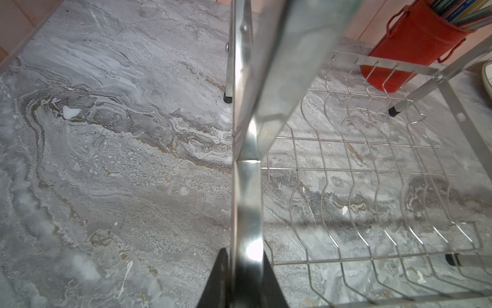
To aim directly at the red utensil cup at column 410, row 48, the end effector must shift, in its own camera frame, up.
Taken left-right from the claw, the red utensil cup at column 410, row 48 is located 27.9 cm to the right.
From the lens, the red utensil cup at column 410, row 48 is about 27.9 cm away.
